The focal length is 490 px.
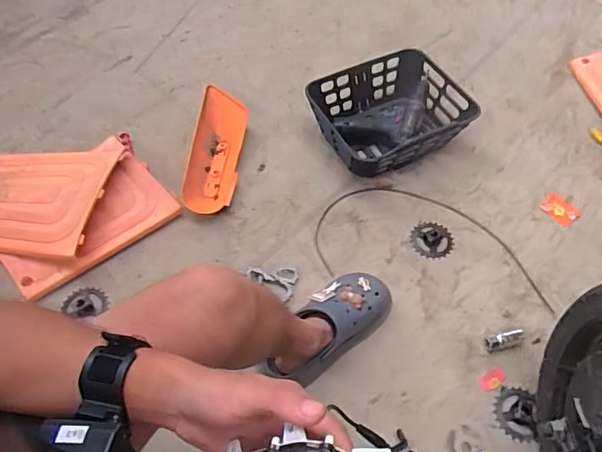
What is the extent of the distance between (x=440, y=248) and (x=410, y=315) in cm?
16.8

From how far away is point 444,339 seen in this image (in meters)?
0.891

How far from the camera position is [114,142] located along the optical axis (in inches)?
43.55

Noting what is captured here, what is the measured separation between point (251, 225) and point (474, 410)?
53.9cm

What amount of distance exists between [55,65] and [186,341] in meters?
1.176

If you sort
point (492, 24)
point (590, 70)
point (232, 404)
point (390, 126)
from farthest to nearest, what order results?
1. point (492, 24)
2. point (590, 70)
3. point (390, 126)
4. point (232, 404)

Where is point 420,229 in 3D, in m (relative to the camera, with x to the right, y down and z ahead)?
(0.248, 0.008, 1.020)

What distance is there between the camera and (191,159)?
1.122 m

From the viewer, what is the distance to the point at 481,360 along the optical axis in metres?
0.871

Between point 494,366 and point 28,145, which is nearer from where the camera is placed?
point 494,366

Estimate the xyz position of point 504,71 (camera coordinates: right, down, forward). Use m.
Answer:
(0.538, -0.409, 1.296)

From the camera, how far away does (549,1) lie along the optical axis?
57.92 inches

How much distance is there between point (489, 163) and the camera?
1.121m

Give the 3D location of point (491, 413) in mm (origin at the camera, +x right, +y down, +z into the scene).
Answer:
(317, 312, 817)

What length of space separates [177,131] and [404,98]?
55.0 centimetres

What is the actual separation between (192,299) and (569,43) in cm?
135.9

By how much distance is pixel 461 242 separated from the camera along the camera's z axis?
101.2cm

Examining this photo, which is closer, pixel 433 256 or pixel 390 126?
pixel 433 256

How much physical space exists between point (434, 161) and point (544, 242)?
0.294 m

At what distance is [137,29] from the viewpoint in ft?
4.565

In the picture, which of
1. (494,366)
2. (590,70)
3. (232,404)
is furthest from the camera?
(590,70)

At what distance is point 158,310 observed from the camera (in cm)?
44.6

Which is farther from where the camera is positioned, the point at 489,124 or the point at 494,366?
the point at 489,124
